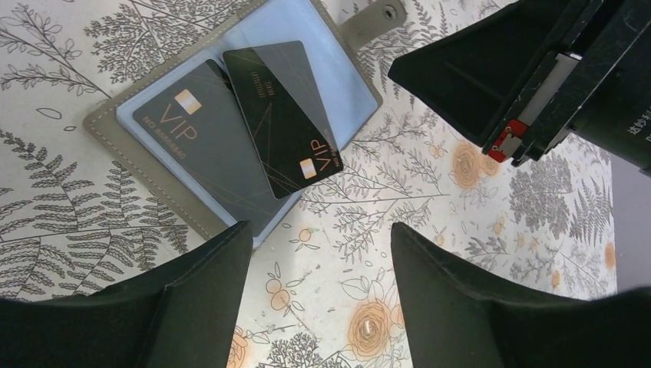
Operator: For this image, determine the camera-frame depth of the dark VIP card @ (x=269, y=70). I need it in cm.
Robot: 18.9 centimeters.
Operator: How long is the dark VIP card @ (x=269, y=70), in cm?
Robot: 8.3 centimeters.
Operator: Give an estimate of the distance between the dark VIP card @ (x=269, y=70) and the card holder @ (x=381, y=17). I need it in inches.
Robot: 3.3 inches.
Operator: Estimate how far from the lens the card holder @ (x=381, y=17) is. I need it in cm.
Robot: 21.3 centimeters.
